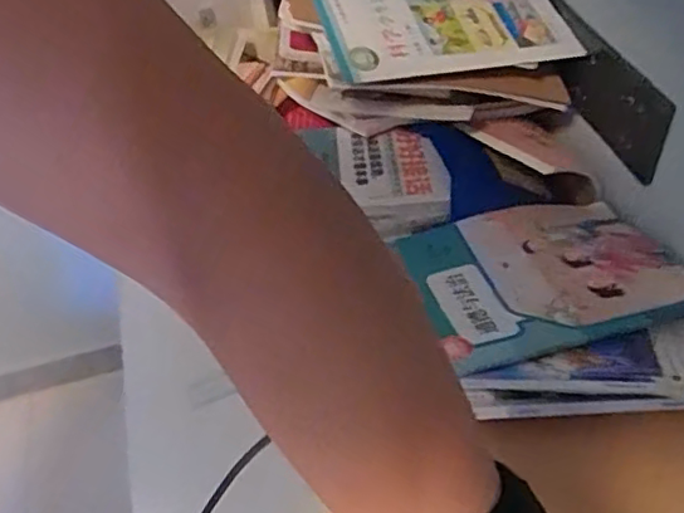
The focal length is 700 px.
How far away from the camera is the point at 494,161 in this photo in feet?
2.436

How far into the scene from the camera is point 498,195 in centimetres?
76.7

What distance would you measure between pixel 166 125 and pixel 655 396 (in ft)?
1.515

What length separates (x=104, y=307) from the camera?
1.515 metres

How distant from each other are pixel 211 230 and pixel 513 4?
0.592 m

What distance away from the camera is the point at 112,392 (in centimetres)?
155.2

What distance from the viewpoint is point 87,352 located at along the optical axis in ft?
5.057

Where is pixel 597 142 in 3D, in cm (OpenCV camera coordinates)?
(27.5, -12.2, 74.5)

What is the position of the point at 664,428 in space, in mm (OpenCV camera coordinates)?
(256, 136, 550)

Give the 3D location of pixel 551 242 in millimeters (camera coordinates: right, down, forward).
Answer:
(197, -14, 654)

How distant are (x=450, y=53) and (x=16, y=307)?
3.886ft

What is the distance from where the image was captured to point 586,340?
1.854ft

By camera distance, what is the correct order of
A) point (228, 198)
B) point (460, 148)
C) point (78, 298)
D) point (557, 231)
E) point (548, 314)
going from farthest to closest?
1. point (78, 298)
2. point (460, 148)
3. point (557, 231)
4. point (548, 314)
5. point (228, 198)

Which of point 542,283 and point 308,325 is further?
point 542,283

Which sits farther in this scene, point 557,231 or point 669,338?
point 557,231

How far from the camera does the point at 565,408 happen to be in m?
0.550

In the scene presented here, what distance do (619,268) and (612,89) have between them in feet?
0.529

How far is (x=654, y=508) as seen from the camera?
0.514 meters

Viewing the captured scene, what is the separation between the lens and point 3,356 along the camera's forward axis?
1.517 m

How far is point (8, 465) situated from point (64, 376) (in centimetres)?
21.0

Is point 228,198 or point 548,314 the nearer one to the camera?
point 228,198

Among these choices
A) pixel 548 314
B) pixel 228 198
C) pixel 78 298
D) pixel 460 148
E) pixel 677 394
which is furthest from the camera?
pixel 78 298

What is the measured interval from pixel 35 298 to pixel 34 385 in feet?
0.647
